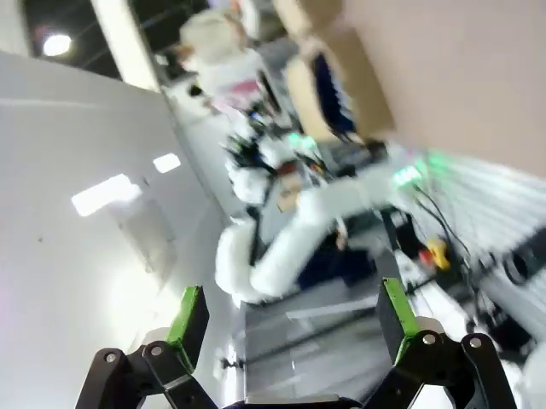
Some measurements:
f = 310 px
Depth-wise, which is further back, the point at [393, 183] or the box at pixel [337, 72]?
the point at [393, 183]
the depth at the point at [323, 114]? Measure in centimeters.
71.8 cm
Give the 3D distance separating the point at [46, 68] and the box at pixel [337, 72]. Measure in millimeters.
2963 mm
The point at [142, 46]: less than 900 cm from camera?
yes
